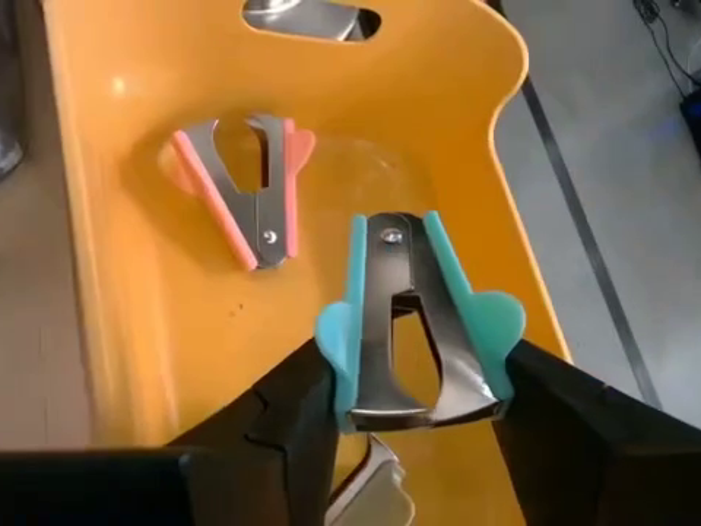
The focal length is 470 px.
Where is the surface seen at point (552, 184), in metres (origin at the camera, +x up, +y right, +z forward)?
(0.271, 0.702, 1.603)

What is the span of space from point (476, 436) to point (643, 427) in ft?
0.430

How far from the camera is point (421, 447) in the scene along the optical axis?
6.95 inches

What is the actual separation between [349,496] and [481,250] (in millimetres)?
102

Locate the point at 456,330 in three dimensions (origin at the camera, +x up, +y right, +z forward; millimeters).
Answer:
(-13, 21, 92)

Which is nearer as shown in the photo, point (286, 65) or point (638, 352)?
point (286, 65)

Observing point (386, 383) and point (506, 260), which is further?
point (506, 260)

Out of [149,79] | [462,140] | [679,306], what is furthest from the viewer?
[679,306]

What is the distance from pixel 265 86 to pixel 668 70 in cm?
282.3

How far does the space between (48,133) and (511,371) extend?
0.170 metres

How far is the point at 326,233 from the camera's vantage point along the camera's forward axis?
7.55 inches

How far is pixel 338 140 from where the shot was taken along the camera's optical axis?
20.1 centimetres

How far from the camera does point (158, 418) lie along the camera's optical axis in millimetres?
146

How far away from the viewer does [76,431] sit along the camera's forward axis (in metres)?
0.142

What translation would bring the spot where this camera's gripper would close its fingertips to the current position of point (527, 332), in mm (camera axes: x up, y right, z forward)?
(-6, 48, 59)

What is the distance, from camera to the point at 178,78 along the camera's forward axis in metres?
0.151

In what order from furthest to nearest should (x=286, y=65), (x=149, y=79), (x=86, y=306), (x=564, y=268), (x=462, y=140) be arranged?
(x=564, y=268)
(x=462, y=140)
(x=286, y=65)
(x=149, y=79)
(x=86, y=306)

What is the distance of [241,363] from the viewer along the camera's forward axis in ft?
0.540

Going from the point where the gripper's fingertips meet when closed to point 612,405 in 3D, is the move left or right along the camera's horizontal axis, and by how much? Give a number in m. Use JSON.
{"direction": "right", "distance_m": 0.021}

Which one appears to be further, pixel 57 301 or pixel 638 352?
pixel 638 352

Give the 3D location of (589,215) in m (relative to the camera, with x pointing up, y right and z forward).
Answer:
(0.167, 0.843, 1.622)

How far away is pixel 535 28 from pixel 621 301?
1166mm

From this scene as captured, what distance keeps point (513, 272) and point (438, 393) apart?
0.335ft

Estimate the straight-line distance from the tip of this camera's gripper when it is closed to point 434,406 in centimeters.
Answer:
2.7

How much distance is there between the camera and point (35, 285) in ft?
0.496

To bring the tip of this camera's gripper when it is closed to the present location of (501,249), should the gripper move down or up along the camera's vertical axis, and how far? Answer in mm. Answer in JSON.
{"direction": "up", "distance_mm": 24}

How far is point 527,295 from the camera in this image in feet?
0.554
